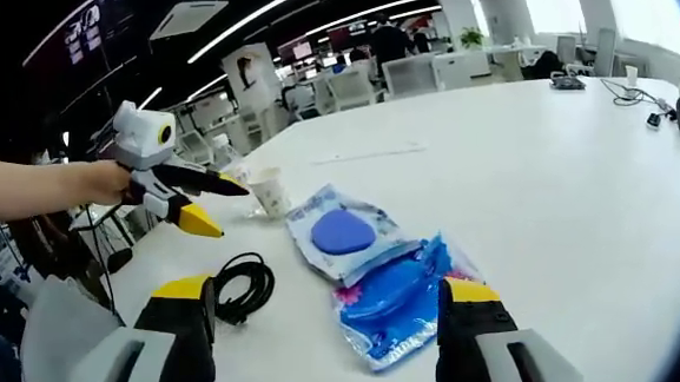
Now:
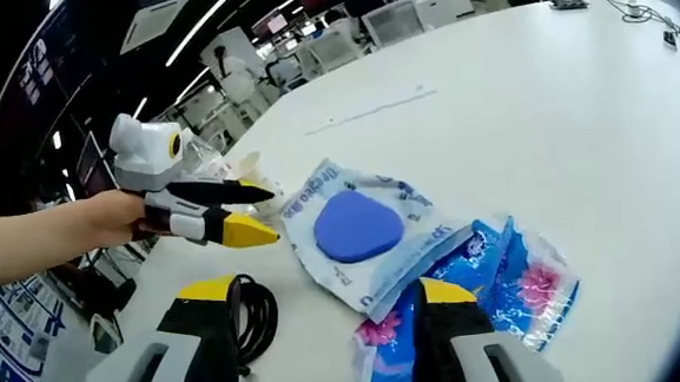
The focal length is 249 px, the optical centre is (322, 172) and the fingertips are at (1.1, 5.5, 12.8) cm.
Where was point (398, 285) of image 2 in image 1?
[363, 269]
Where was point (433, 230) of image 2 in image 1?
[394, 241]
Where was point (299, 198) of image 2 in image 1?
[303, 209]
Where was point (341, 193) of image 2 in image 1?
[335, 210]
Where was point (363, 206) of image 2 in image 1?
[349, 221]
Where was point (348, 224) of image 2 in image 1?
[336, 231]
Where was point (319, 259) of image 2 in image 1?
[313, 250]
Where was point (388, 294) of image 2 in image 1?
[355, 271]
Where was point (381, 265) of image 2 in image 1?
[355, 258]
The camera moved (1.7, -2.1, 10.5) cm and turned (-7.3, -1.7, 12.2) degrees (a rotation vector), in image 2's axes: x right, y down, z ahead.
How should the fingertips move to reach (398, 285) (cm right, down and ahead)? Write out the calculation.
In image 1: (363, 269)
Lens distortion: too large to triangulate
Depth ≈ 15.4 cm
Right of the camera ≈ 5.2 cm
Down from the camera ≈ 7.8 cm
From the fingertips = (right, down, depth) - fingertips = (5.2, 7.8, 15.4) - (1.1, 5.5, 12.8) = (4.1, 2.3, 2.6) cm
Between the fingers? no
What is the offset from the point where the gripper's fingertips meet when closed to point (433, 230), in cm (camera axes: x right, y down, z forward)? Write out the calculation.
In image 1: (394, 241)
Lens distortion: small
Without the rotation = (394, 241) rotated by (7.3, 1.7, -12.2) degrees = (410, 191)
Parallax in y = 191 - 230 = -39 px
Pixels from centre = 191 - 172 = 19 px
Depth = (focal length · move down - pixels from centre · move ahead) / parallax = (249 · (-2.1) - 19 · 10.5) / (-39) = (-522.9 - 199.5) / (-39) = -722.4 / (-39) = 18.5 cm
Right of the camera ≈ 9.0 cm
Down from the camera ≈ 4.7 cm
From the fingertips = (right, down, depth) - fingertips = (9.0, 4.7, 18.5) - (1.1, 5.5, 12.8) = (7.9, -0.8, 5.7) cm
Between the fingers? no
